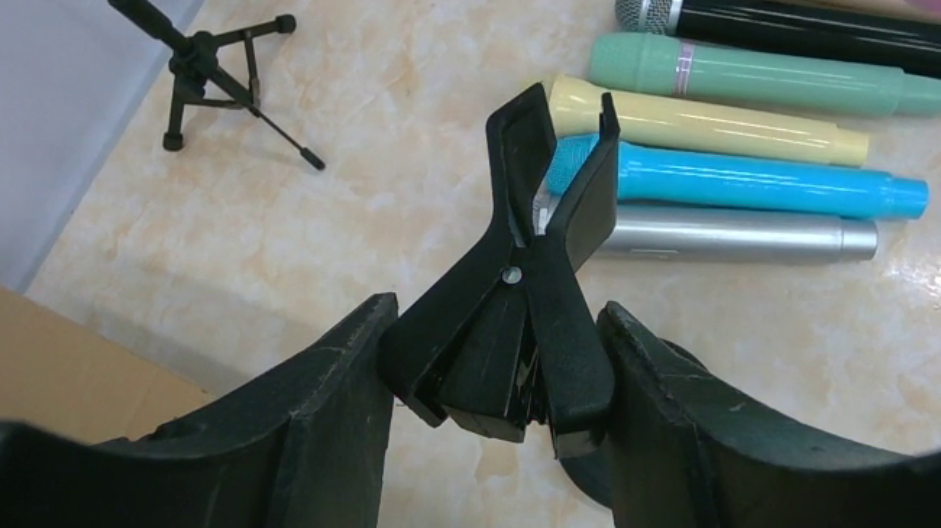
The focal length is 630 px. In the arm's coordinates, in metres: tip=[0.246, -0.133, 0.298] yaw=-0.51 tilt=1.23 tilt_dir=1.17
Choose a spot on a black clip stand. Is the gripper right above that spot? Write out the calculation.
Black clip stand: pixel (494, 358)
Spot straight below the gripper: (493, 317)
Offset right in the picture ~ 0.009 m
Offset up in the picture ~ -0.014 m
Picture right, in the arm's axes = (cos(yaw), sin(yaw)) = (cos(-0.51), sin(-0.51)) = (0.873, -0.488)
Picture up, in the arm's axes = (-sin(yaw), cos(yaw)) = (0.488, 0.873)
Move = offset right * picture right + offset up * picture up = 0.009 * (0.873, -0.488) + (-0.014) * (0.488, 0.873) = (0.001, -0.017) m
Target = tip + move = (0.246, -0.133) + (0.001, -0.017) = (0.247, -0.150) m
Length of the move = sqrt(0.001**2 + (-0.017)**2) = 0.017 m
Lined up (within 0.02 m)? 0.017 < 0.02, so yes
